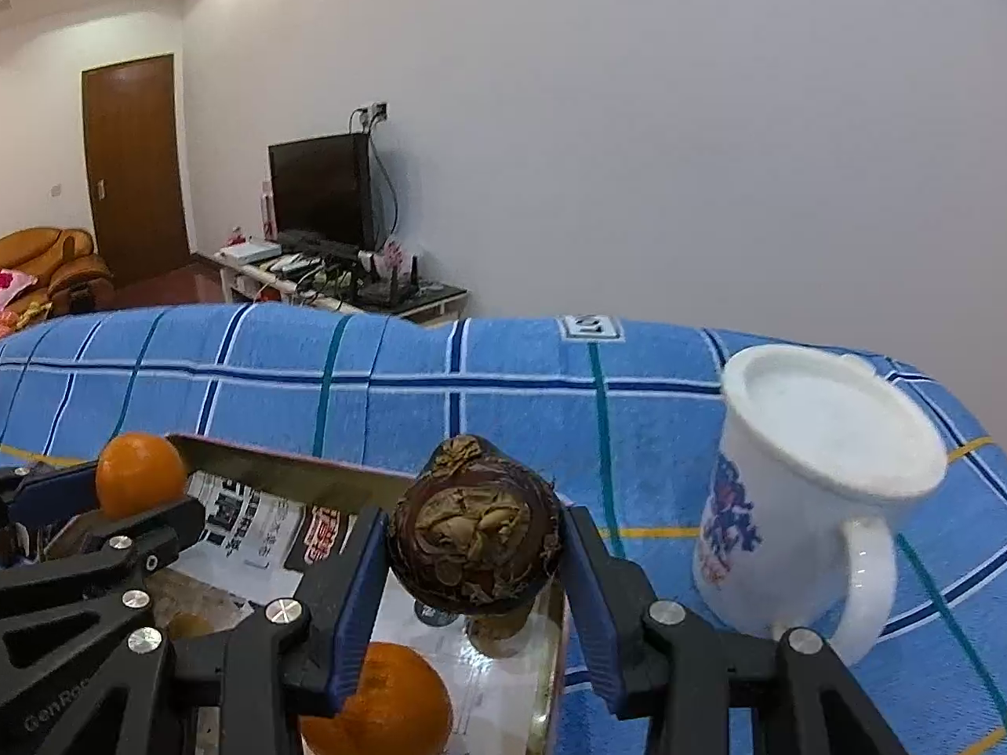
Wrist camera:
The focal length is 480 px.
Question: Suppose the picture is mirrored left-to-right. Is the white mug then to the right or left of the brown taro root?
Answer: Left.

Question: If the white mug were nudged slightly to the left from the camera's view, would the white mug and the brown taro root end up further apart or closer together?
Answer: Closer together.

